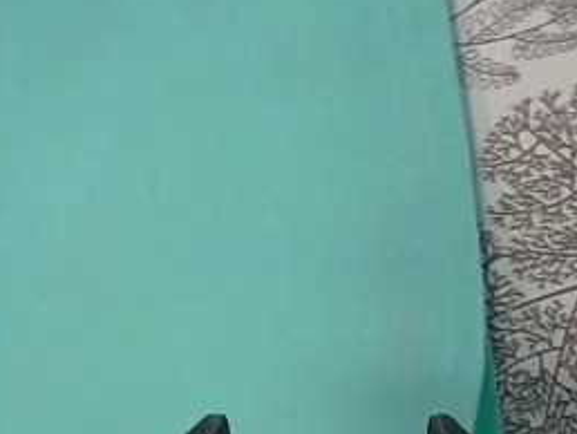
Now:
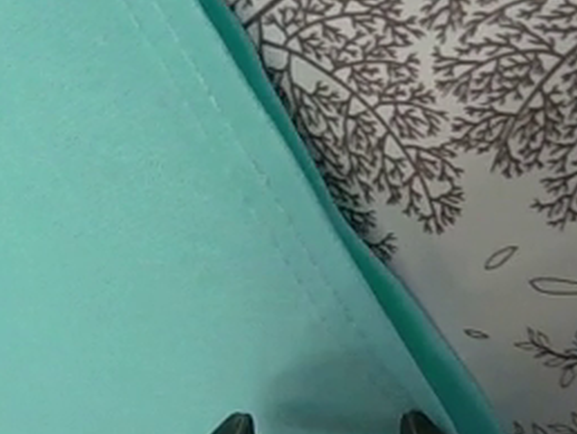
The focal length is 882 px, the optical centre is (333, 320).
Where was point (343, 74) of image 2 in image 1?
out of view
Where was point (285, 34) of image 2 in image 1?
out of view
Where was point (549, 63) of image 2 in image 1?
out of view
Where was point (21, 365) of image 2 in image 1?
out of view
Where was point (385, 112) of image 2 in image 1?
out of view
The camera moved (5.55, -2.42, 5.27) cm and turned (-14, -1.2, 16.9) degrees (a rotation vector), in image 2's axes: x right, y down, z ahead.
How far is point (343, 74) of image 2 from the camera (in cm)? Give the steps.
In image 1: out of view, so can't triangulate
Depth by eye ≈ 12.1 cm
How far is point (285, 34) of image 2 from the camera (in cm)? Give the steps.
In image 1: out of view, so can't triangulate
Depth by eye ≈ 12.1 cm
